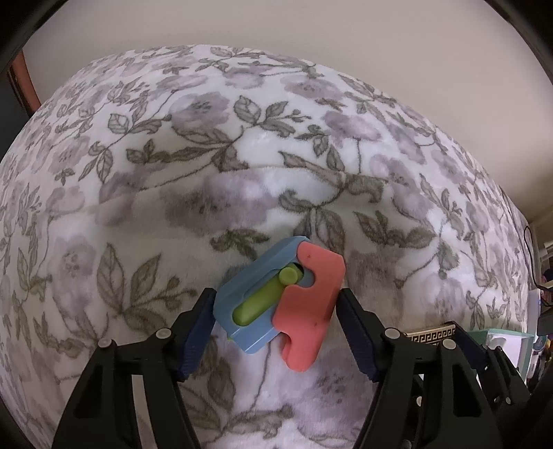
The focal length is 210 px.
How far is it from the surface at x=123, y=118 over to the small toy seen at x=304, y=311? I need it in centimeters. It may not be in the frame, in which case answer "n/a".

25.5 centimeters

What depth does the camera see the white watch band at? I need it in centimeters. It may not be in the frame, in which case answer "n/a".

n/a

Which one's further back, the surface at x=426, y=141 or the floral blanket seen at x=241, y=172? It may not be in the frame, in which case answer "n/a".

The surface at x=426, y=141

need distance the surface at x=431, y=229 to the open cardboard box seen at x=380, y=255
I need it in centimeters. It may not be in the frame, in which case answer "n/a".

n/a

